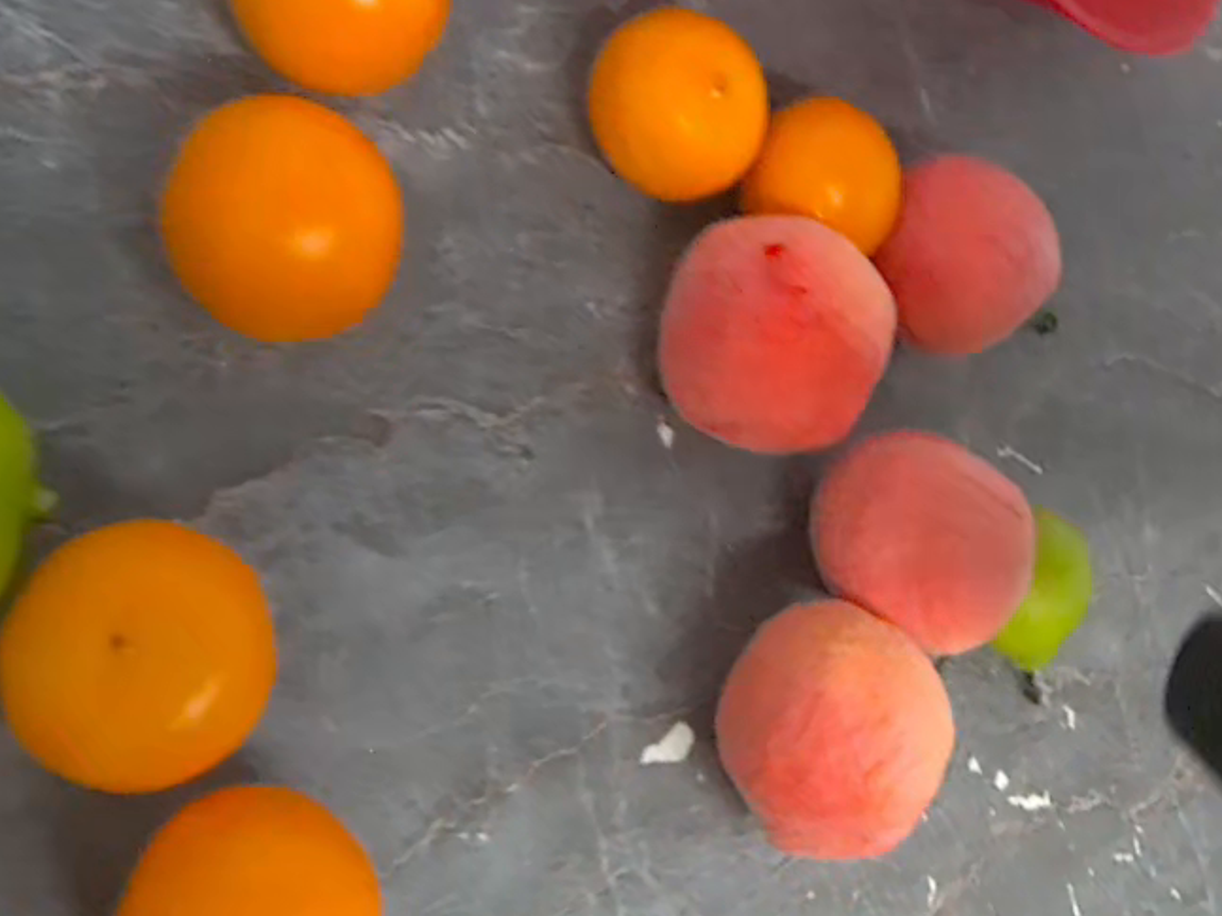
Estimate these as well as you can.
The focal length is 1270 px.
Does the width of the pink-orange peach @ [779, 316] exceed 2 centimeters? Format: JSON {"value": true}
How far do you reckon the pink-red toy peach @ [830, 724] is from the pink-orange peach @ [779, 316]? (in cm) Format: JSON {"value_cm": 6.5}
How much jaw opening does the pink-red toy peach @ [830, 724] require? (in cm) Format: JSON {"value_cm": 4.0}
